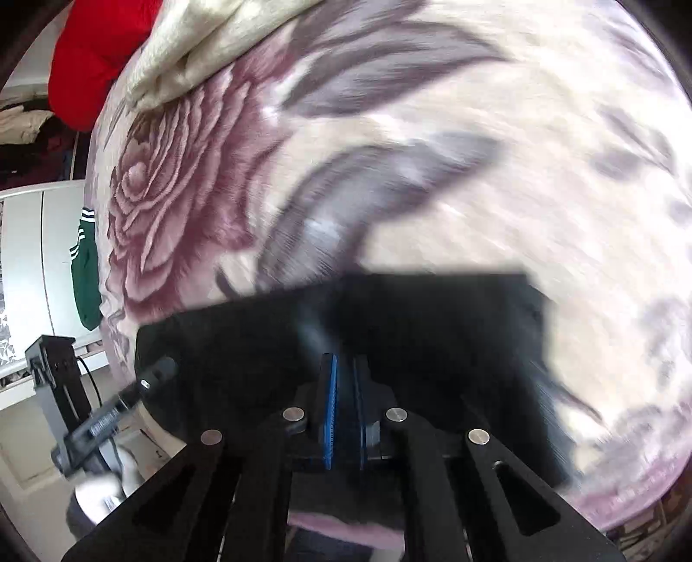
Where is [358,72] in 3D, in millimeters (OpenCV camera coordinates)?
(20, -186, 175)

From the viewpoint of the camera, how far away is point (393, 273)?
0.631 ft

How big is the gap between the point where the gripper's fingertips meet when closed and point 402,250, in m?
0.098

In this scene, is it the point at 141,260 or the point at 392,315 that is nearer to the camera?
the point at 392,315

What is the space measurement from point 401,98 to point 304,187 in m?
0.112

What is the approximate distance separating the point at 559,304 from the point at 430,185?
0.428ft

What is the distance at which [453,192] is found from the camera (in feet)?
0.543

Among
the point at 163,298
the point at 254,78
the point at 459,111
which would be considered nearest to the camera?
the point at 459,111

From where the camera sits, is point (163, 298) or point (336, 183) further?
point (163, 298)

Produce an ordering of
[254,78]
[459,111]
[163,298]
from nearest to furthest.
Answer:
1. [459,111]
2. [254,78]
3. [163,298]

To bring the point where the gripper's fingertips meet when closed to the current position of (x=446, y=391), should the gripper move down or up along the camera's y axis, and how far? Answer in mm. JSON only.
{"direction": "down", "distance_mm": 36}

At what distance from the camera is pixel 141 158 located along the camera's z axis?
34.6 cm

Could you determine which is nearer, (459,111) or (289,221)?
(459,111)

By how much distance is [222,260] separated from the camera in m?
0.270

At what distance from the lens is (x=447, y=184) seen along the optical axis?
0.546 feet

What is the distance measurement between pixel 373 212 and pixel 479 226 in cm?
7.9

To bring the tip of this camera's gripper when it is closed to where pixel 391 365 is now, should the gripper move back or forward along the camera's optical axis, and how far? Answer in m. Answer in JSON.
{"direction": "forward", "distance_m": 0.054}

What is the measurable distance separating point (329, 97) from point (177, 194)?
23.6 cm

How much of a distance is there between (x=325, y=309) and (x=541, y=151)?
0.682 ft

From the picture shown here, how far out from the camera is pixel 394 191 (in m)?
0.184

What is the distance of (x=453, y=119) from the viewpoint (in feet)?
0.504

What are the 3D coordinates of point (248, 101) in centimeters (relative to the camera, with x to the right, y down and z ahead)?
(-9.6, -20.2, 22.9)

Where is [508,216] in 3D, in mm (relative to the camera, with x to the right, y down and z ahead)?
(119, -48, 152)

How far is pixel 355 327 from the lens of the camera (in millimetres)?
197

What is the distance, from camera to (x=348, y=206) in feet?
0.660

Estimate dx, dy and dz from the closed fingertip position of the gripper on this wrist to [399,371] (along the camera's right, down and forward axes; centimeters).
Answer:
(4.4, 2.4, 5.1)

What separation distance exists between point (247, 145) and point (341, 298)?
184 mm
